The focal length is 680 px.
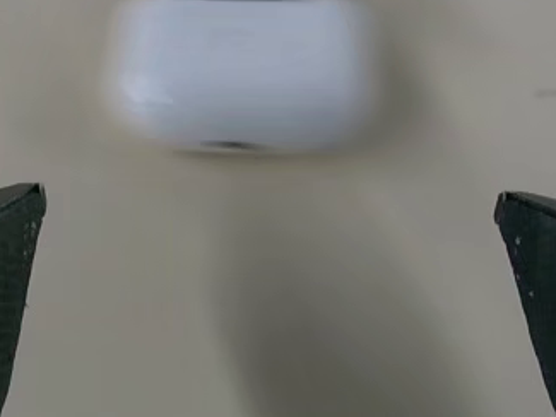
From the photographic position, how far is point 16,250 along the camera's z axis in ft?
0.28

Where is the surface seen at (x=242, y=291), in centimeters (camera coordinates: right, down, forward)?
(-0.7, 1.5, 12.5)

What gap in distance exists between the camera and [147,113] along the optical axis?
0.412 ft

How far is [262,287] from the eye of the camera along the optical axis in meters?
0.13

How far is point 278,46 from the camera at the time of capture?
12.9cm

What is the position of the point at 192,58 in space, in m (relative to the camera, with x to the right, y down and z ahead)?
(-0.016, -0.029, 0.127)

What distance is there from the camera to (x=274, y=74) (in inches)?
4.97

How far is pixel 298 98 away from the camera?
12.6 cm

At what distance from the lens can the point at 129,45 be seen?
0.429ft

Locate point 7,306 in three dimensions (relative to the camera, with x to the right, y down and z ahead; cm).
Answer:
(-3.4, 1.2, 8.3)

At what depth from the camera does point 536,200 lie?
0.10 meters

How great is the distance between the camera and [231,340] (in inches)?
4.75
